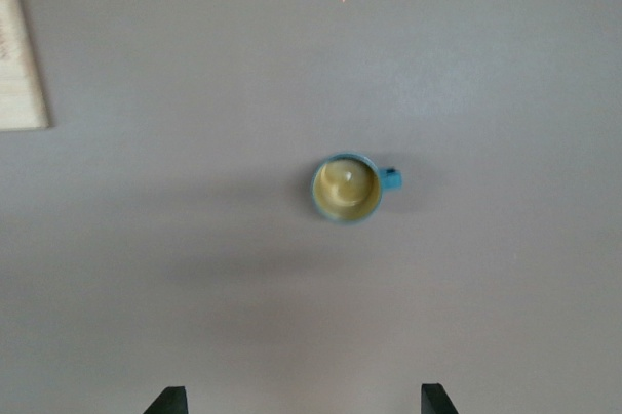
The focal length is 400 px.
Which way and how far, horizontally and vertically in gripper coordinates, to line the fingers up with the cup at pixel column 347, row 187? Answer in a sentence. To line the gripper up with the cup at pixel column 347, row 187 in its own frame, it should move 1.5 in to the right and 3.9 in up.
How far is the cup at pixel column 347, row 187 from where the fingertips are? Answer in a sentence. The separation between the fingertips and the cup at pixel column 347, row 187 measures 16.2 in.
